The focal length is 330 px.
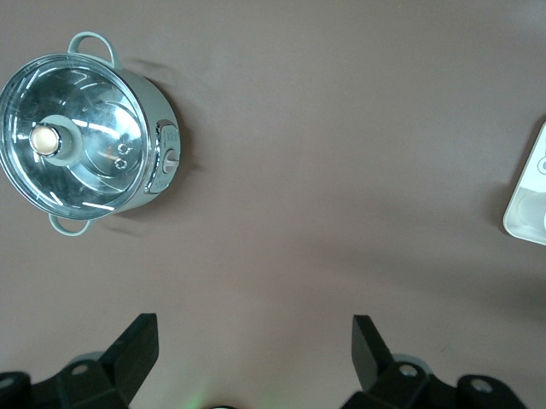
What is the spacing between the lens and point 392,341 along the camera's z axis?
2.130 feet

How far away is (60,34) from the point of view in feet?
1.93

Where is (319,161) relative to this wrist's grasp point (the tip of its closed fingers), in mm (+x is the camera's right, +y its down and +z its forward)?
(89, -146, 431)

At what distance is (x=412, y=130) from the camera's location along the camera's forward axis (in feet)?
1.88

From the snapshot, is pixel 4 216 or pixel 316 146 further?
pixel 4 216

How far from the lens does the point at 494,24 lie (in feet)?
1.74

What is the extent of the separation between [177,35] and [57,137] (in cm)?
27.8

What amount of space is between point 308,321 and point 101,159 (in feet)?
1.59

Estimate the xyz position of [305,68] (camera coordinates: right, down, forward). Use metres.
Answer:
(0.052, -0.240, 0.567)

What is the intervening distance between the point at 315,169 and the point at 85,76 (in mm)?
394

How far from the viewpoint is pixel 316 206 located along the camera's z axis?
0.61 meters

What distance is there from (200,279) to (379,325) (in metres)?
0.36

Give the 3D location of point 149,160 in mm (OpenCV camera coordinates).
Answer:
(-186, -70, 486)

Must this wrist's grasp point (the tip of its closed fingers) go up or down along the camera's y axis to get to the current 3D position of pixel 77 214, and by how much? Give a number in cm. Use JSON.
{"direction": "up", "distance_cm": 5.3}

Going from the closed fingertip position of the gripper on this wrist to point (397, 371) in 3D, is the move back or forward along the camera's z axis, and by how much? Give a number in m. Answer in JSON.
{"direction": "back", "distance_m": 0.057}

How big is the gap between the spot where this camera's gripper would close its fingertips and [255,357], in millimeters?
573

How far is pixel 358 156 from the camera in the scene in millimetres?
588

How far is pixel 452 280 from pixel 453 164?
0.22 metres

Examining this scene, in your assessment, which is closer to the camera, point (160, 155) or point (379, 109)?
point (160, 155)

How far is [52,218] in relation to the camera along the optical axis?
1.742ft

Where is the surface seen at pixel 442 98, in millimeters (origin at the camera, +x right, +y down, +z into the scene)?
(284, -187, 558)

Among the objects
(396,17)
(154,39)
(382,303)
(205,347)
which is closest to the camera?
(396,17)

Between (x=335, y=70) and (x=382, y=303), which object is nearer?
(x=335, y=70)

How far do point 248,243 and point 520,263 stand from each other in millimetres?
503

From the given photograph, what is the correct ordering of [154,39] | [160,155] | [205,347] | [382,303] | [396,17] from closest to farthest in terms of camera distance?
[160,155], [396,17], [154,39], [382,303], [205,347]

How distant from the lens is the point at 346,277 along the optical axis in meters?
0.63

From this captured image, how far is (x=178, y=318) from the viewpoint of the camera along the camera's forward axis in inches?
26.69
